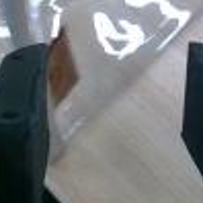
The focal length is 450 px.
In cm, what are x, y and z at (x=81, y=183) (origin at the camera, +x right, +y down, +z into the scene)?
(-0.9, 3.3, 18.6)

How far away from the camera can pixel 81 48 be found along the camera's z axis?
20.5cm

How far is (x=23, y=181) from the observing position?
0.075 metres

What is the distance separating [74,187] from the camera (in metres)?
0.185

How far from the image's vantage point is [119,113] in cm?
19.5

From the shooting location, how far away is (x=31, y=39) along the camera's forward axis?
10.0 cm

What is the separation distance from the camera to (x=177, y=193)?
7.22 inches

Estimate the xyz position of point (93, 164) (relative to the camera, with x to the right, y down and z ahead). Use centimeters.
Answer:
(-0.4, 2.6, 18.8)

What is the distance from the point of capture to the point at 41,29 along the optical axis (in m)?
0.209

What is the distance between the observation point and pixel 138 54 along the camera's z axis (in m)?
0.204

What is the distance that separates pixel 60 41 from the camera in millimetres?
148
